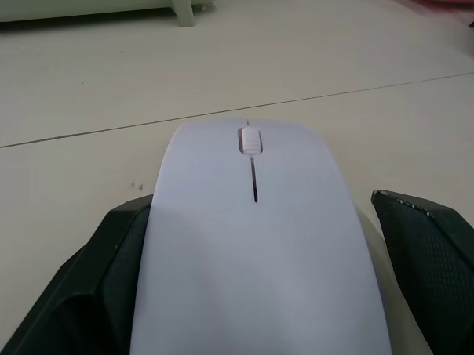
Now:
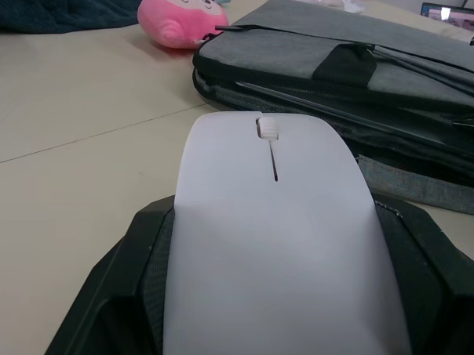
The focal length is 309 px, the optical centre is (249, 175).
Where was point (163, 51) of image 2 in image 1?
[419, 3]
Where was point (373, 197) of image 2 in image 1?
on the gripper
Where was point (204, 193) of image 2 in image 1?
moved
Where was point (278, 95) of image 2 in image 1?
out of view
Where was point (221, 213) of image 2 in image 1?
moved
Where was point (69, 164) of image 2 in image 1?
[372, 116]
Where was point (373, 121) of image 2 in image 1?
out of view
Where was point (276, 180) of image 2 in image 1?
moved
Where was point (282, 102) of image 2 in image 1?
out of view
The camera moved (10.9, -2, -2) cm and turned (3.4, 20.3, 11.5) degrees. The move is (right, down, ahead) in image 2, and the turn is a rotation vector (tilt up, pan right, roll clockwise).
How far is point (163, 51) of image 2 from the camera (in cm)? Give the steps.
Same point in image 1: (419, 3)
Lens distortion: small
Corrected for the turn = (419, 3) rotated by (-3.4, -20.3, -11.5) degrees = (263, 25)
Shift in x = 263 - 163 = 100 px
Pixels from centre = 263 - 249 = 14 px
Depth = (focal length * move right - pixels from centre * move ahead) / shift = (309 * 10.9 - 14 * (-2)) / 100 = (3368.1 - (-28)) / 100 = 3396.1 / 100 = 34.0 cm
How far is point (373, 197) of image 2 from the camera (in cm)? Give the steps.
Same point in image 1: it moves with the camera, so can't triangulate
Depth ≈ 9.0 cm
